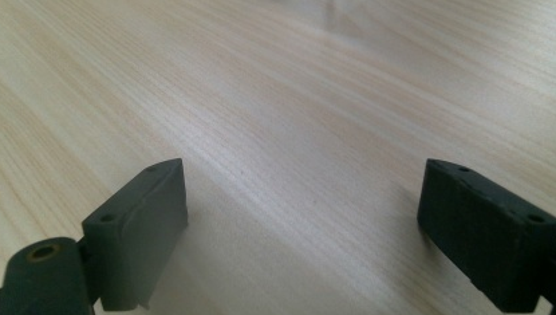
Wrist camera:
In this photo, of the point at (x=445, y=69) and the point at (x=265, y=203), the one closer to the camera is the point at (x=265, y=203).
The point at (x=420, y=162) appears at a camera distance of 116 mm.
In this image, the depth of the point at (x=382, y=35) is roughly 152 mm.
